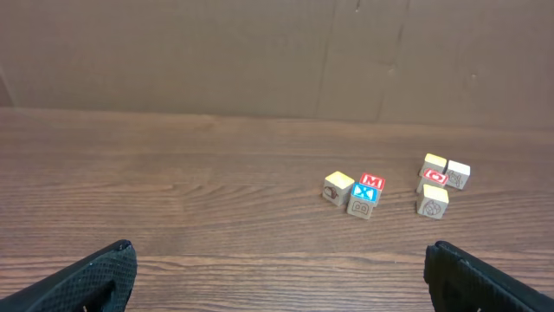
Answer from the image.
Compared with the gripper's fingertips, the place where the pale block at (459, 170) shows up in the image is higher.
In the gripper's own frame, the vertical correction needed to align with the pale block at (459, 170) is 136 millimeters down.
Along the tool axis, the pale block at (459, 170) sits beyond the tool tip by 307 millimeters.
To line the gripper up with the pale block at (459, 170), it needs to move 279 millimeters to the right.
